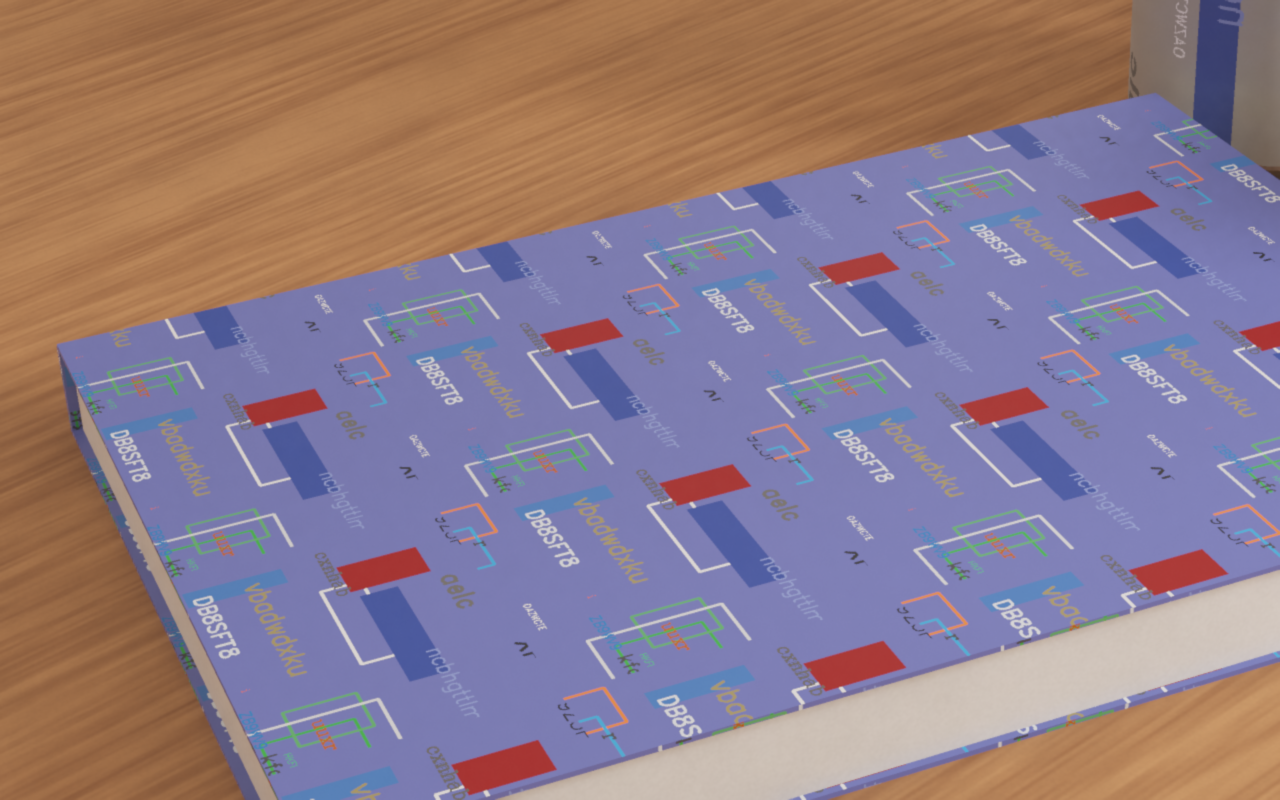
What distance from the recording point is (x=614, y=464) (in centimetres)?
48.5

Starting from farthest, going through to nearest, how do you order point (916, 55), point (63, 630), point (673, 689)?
point (916, 55) > point (63, 630) > point (673, 689)

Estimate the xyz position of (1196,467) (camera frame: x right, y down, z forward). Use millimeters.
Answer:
(94, 11, 476)

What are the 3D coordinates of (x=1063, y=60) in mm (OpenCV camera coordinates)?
(100, -80, 666)

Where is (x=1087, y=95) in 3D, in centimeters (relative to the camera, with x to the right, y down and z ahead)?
(10.3, -7.0, 64.9)

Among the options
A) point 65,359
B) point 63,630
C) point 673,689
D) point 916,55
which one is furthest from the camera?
point 916,55

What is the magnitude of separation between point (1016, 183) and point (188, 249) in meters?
0.176

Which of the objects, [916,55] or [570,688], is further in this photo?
[916,55]

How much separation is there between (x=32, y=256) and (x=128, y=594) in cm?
13.5

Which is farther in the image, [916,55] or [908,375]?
[916,55]

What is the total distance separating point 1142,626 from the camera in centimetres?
44.7

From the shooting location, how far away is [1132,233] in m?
0.549

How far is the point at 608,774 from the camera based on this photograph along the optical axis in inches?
16.46

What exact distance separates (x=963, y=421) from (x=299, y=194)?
0.192 metres

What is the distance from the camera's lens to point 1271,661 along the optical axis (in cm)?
46.0

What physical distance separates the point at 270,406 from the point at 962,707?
0.142m

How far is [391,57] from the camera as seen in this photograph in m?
0.685

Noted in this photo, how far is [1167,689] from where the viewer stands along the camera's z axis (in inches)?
17.88

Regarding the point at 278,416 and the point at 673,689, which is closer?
the point at 673,689

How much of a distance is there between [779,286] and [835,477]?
2.69 inches

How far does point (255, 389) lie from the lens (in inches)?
20.17

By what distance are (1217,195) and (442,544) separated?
18.6cm

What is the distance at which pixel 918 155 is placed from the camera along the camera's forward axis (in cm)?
58.2
